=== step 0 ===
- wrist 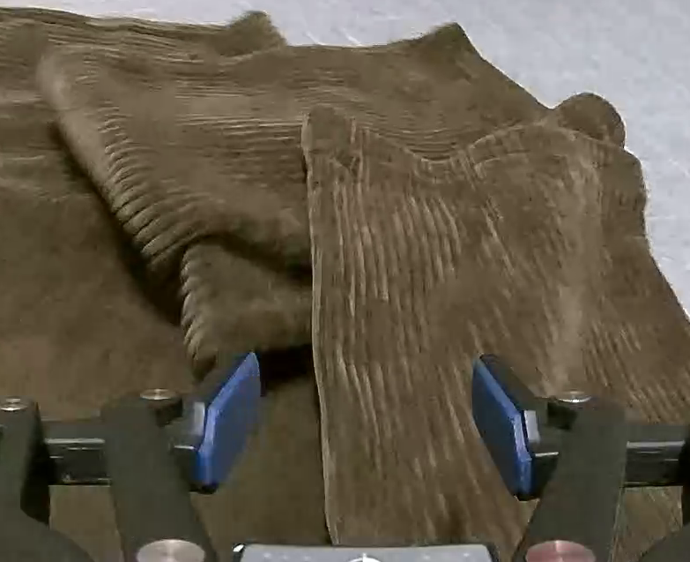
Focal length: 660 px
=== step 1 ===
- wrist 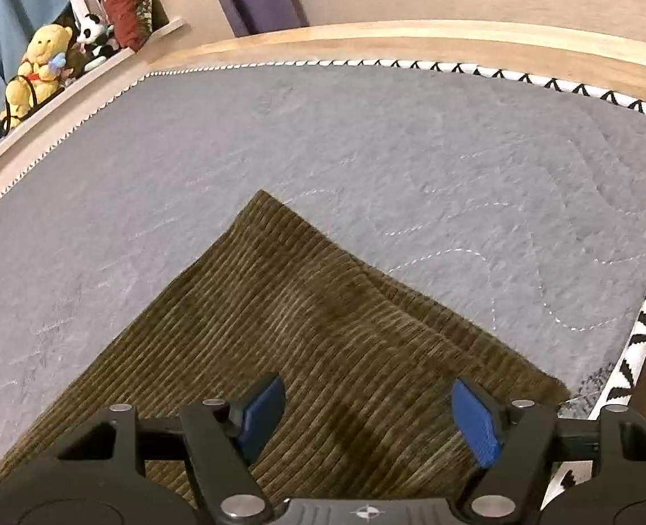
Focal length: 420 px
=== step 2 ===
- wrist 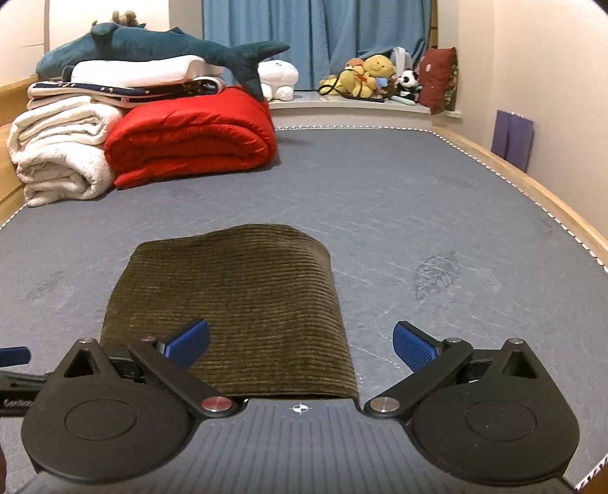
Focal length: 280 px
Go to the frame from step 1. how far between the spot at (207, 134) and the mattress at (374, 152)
Somewhere around 13.1 inches.

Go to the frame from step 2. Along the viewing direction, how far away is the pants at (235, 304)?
Somewhere near 13.4 inches.

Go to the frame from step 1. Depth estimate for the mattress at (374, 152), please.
16.1 inches from the camera.

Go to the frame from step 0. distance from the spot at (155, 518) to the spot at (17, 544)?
approx 0.6 inches

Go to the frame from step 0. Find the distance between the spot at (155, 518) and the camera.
Maybe 2.6 inches.

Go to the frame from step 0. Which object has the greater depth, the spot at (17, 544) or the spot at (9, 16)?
Looks like the spot at (9, 16).

